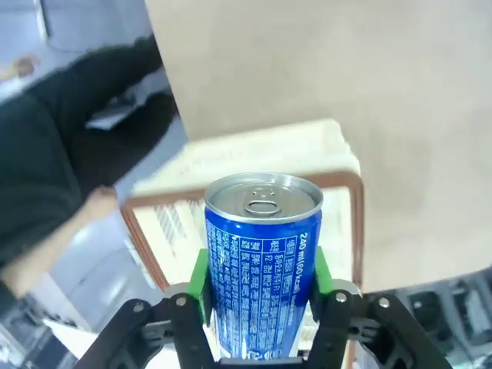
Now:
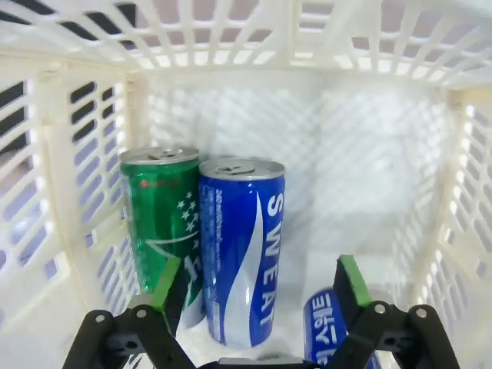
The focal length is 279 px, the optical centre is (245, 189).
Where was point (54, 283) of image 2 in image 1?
[188, 239]
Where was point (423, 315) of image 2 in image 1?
on the gripper
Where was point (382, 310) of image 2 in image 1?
on the gripper
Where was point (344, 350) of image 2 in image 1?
on the gripper
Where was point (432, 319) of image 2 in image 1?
on the gripper
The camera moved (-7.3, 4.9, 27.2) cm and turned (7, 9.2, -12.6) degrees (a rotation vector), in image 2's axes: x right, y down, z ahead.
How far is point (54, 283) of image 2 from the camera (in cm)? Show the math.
Same point in image 1: (188, 239)
Lens distortion: too large to triangulate
Estimated depth ≈ 11.3 cm
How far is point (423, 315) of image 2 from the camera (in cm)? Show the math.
Same point in image 1: it moves with the camera, so can't triangulate
Estimated depth ≈ 8.0 cm
